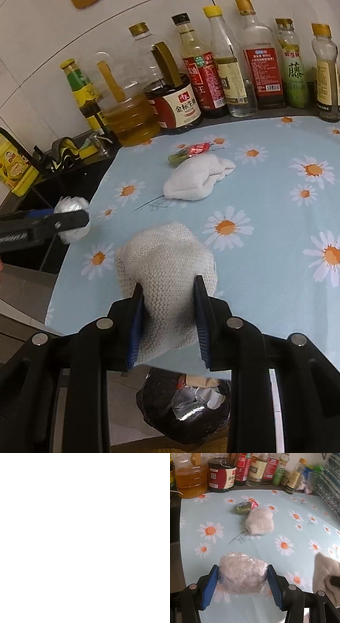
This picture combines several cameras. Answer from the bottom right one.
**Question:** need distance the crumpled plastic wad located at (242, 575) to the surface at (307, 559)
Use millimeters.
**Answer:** Best guess: 249 millimeters.

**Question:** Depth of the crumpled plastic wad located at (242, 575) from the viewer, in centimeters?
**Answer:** Approximately 9.2 centimeters.

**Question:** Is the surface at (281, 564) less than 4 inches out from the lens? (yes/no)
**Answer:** No

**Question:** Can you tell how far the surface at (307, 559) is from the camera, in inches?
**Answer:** About 10.8 inches from the camera.

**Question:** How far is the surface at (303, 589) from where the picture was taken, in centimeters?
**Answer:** Roughly 21.9 centimeters from the viewpoint.

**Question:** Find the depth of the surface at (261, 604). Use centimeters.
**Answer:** The surface at (261, 604) sits about 17.9 centimeters away.

